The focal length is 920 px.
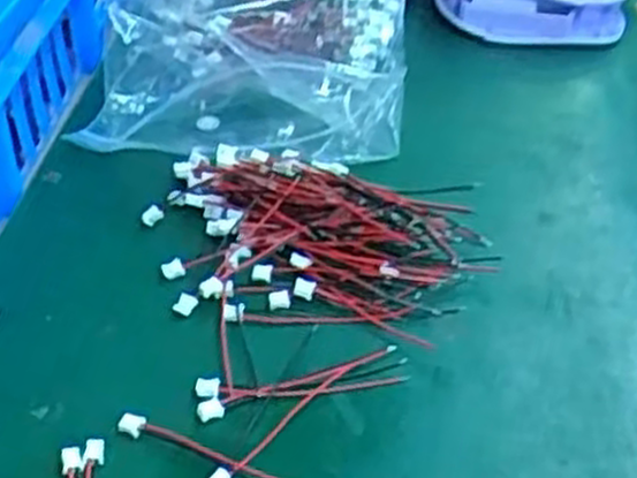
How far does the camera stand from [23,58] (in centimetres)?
38.0

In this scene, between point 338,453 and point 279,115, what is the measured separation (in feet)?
0.565

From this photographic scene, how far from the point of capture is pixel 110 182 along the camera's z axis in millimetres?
383

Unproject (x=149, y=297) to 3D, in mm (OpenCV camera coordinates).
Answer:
(-61, 21, 335)

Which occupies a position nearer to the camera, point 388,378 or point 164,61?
point 388,378

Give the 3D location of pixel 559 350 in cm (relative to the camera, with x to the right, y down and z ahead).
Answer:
(8.4, 3.9, 31.8)

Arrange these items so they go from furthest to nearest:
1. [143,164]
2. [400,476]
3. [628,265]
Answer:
[143,164] > [628,265] > [400,476]

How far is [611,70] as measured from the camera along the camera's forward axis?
45.1 cm

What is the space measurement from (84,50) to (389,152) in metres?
0.178

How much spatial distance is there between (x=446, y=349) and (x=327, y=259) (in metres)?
0.056

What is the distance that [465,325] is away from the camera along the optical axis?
1.054 ft

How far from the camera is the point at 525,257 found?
34.8 centimetres

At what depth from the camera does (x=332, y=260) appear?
0.338m

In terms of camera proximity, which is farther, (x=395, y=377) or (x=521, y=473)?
(x=395, y=377)

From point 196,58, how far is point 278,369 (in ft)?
0.568

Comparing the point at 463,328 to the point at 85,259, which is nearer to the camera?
the point at 463,328

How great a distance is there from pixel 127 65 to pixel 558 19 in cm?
21.2

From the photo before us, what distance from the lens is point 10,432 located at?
291mm

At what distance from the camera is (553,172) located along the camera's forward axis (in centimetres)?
38.1

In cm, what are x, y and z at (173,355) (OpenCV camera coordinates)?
(-4.9, 4.0, 31.3)

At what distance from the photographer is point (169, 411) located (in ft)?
0.969

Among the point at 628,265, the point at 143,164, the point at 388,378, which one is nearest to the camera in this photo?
the point at 388,378

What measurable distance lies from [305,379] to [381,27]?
20.2 centimetres
